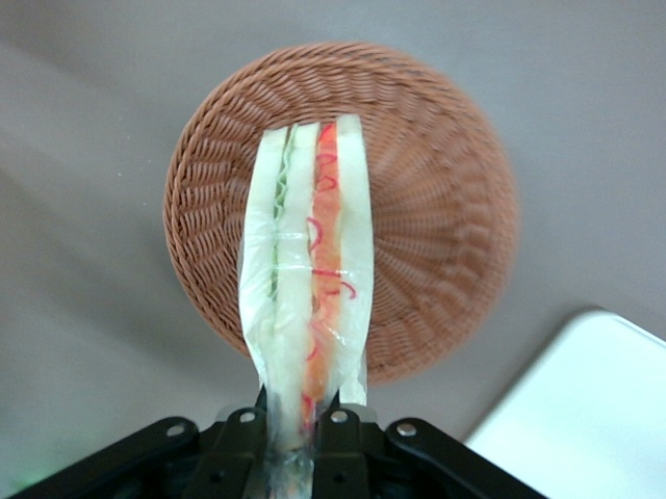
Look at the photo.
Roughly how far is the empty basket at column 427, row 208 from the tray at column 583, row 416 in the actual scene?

28.2 centimetres.

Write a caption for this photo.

A gripper holds a wrapped sandwich over a round wicker basket.

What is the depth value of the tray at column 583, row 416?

41.9 centimetres.

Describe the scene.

A black gripper holds a sandwich in clear plastic wrap above a round brown woven basket. The basket sits on a plain grey surface. Part of a white, flat object with a rounded corner shows at the lower right.

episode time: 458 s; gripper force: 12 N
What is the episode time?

458 s

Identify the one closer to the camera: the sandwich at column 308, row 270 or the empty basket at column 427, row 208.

The sandwich.

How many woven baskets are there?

There is one woven basket.

